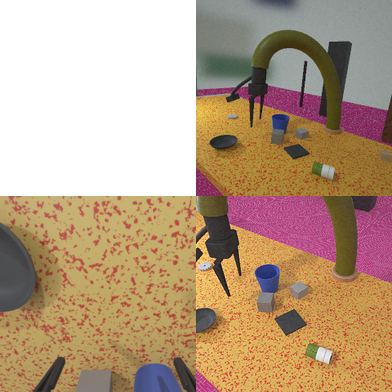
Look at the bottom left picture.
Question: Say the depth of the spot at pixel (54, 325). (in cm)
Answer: It's about 18.1 centimeters away.

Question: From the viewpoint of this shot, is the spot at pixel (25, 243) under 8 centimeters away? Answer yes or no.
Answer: No.

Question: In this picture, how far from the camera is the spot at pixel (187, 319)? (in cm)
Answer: That's 14.4 centimeters.

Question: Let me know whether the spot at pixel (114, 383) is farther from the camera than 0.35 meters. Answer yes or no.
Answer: No.

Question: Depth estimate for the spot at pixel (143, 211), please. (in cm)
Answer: 11.1 centimeters, roughly.

